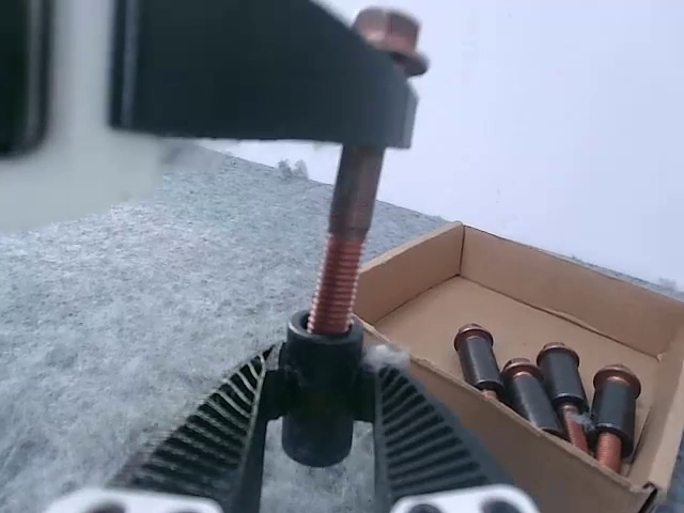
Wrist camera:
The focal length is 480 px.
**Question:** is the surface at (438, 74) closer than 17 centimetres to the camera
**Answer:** No.

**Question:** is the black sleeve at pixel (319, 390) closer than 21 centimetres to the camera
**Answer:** Yes.

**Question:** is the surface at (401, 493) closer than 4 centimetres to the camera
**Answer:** No.

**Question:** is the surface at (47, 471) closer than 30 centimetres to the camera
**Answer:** Yes.

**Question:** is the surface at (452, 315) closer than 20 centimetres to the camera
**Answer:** No.

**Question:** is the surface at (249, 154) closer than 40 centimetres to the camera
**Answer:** No.

